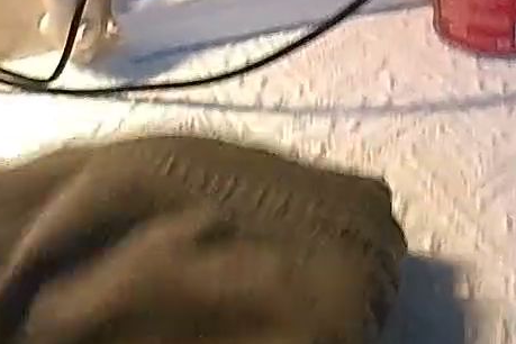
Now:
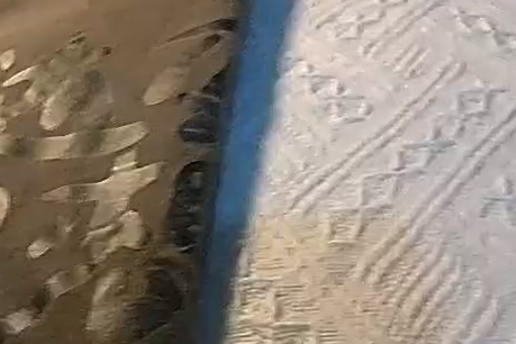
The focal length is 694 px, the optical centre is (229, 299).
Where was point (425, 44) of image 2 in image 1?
out of view
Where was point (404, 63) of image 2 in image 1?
out of view
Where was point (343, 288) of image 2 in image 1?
out of view
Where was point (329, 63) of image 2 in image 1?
out of view
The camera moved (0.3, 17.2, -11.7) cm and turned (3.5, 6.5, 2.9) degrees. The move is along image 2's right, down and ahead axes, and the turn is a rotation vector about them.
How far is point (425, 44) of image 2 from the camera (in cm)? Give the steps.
Match in image 1: out of view, so can't triangulate
Depth ≈ 23.7 cm
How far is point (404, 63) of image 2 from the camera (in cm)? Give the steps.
Match in image 1: out of view, so can't triangulate
Depth ≈ 23.0 cm
